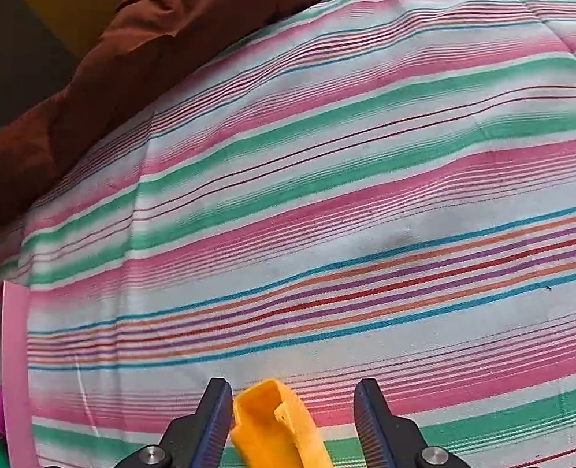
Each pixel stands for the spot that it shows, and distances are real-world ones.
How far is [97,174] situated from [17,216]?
0.19m

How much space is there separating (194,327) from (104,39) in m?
0.29

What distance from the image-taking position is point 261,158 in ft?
0.69

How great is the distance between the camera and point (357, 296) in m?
0.15

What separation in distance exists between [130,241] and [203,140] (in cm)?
8.6

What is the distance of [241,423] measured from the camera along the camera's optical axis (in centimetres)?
12.8

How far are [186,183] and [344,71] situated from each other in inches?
5.01

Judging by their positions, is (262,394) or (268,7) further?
(268,7)

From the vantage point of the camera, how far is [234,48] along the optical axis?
0.28m

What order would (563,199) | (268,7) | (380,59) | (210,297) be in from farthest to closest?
(268,7) → (380,59) → (210,297) → (563,199)

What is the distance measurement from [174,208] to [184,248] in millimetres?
34

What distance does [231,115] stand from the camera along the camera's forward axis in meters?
0.24

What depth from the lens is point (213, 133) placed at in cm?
23.8

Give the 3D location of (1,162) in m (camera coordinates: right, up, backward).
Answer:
(-0.308, 0.094, -0.288)

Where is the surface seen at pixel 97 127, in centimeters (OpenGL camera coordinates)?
(-18.1, 10.9, -29.8)

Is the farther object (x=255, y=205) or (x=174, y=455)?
(x=255, y=205)

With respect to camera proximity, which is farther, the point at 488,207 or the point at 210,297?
the point at 210,297

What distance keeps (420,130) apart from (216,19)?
0.20 metres

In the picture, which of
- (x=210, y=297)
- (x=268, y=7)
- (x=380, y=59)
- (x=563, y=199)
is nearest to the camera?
(x=563, y=199)

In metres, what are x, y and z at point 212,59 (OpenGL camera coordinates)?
(-0.067, 0.160, -0.289)

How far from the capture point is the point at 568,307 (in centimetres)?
11.0

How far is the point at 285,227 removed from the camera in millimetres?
183

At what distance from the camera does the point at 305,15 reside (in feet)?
0.87
